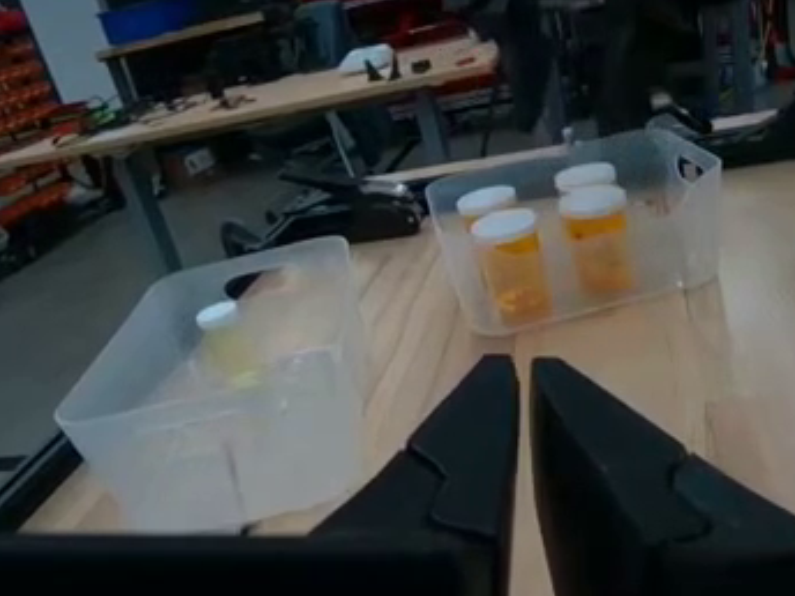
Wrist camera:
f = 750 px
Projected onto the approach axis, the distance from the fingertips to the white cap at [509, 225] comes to 39.3 cm.
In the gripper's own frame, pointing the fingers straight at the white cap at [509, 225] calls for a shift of 1.8 cm right and 9.2 cm down.
